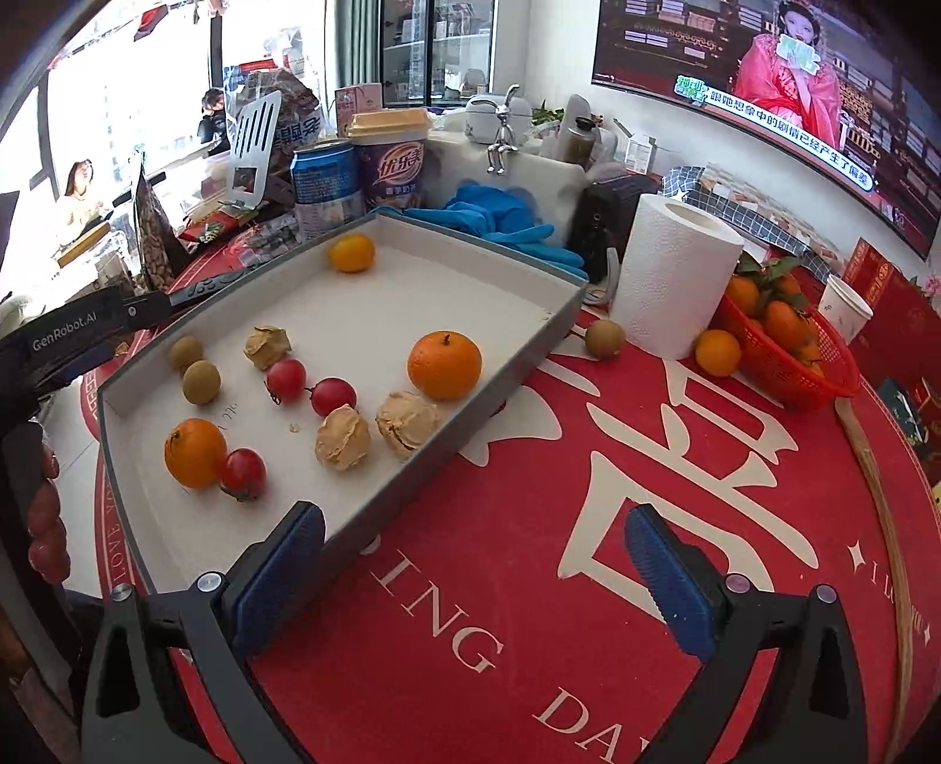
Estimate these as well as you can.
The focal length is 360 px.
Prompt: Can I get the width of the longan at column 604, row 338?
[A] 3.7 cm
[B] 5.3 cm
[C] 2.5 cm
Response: C

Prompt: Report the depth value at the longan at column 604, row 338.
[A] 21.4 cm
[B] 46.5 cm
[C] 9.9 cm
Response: A

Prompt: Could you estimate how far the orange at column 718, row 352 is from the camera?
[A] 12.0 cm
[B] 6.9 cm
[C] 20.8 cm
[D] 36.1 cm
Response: C

